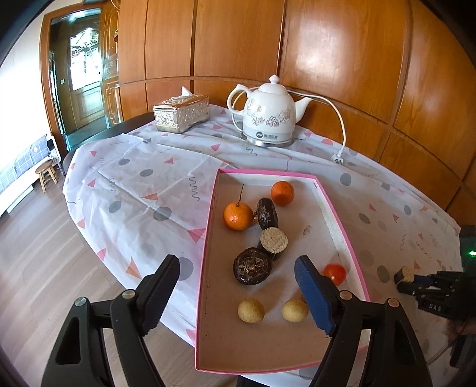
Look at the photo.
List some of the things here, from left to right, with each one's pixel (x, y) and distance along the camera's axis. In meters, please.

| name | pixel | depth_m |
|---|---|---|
| silver tissue box | [175, 115] | 0.478 |
| yellow potato | [250, 310] | 0.156 |
| kettle base | [260, 143] | 0.478 |
| white electric kettle | [270, 115] | 0.416 |
| yellow potato | [293, 310] | 0.156 |
| red tomato | [336, 272] | 0.186 |
| white power plug | [336, 158] | 0.425 |

